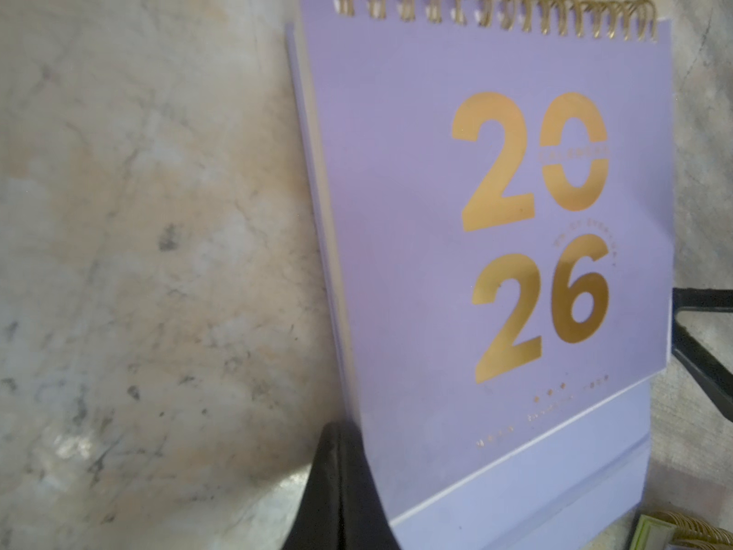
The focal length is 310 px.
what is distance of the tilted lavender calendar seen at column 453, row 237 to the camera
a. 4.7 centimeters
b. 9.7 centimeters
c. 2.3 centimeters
b. 9.7 centimeters
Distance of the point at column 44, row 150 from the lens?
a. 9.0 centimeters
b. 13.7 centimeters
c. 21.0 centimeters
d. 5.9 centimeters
d. 5.9 centimeters
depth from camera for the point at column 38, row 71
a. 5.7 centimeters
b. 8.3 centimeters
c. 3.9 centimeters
a. 5.7 centimeters
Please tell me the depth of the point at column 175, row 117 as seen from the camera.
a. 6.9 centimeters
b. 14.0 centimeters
a. 6.9 centimeters
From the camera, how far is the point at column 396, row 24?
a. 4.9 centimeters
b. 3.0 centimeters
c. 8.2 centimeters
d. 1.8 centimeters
c. 8.2 centimeters
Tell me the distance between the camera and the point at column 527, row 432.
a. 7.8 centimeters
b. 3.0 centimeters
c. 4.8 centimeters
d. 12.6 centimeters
d. 12.6 centimeters
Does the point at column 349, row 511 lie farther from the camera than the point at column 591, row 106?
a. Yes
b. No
b. No
